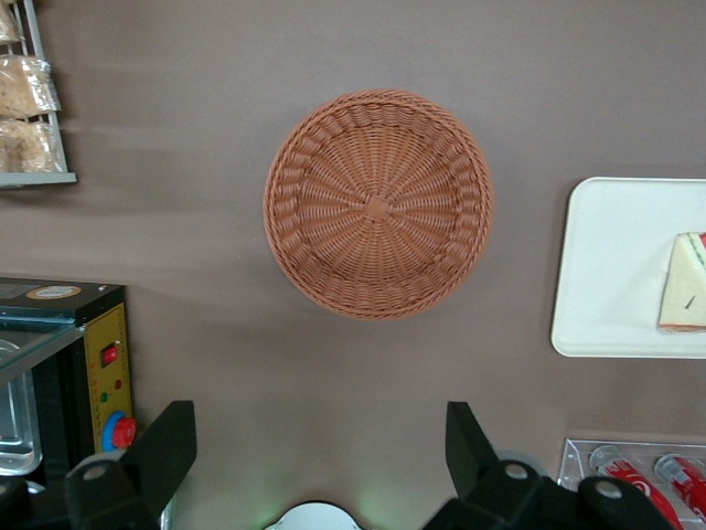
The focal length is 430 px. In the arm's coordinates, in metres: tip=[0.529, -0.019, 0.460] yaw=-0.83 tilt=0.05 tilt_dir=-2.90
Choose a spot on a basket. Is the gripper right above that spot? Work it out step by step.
Basket: at (378, 193)
Spot straight below the gripper: (352, 242)
Gap right in the picture ≈ 0.037 m
Gap up in the picture ≈ 0.066 m
Picture right, in the arm's axes = (cos(yaw), sin(yaw)) = (cos(-0.83), sin(-0.83)) = (0.675, -0.738)
Picture up, in the arm's axes = (-sin(yaw), cos(yaw)) = (0.738, 0.675)
Move = gap right * picture right + gap up * picture up = 0.037 * (0.675, -0.738) + 0.066 * (0.738, 0.675) = (0.074, 0.017) m
Target = tip + move = (0.529, -0.019) + (0.074, 0.017) = (0.603, -0.002) m
Distance to move = sqrt(0.074^2 + 0.017^2) = 0.076 m
Lined up (within 0.02 m)? 0.076 >= 0.02, so no
